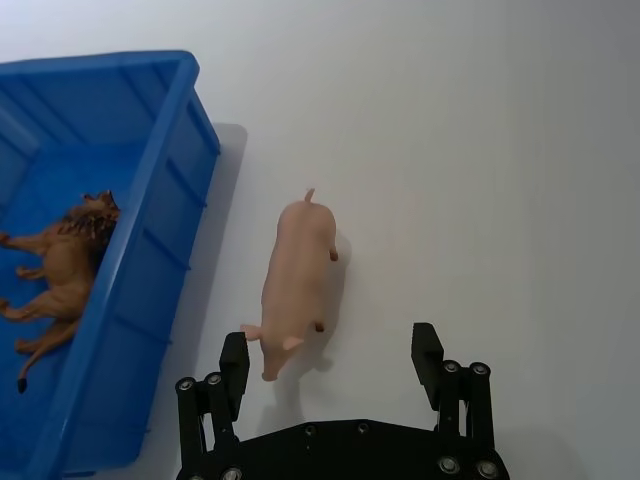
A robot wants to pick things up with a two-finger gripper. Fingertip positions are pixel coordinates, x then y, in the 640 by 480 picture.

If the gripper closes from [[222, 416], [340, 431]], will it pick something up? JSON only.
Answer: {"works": false, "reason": "misses"}

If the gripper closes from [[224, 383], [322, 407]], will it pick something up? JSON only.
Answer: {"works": false, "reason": "slips"}

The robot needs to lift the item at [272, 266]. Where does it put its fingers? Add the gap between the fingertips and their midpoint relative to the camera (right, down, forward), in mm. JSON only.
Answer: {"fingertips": [[256, 287], [347, 309]], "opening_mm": 52, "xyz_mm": [-10, 31, 212]}

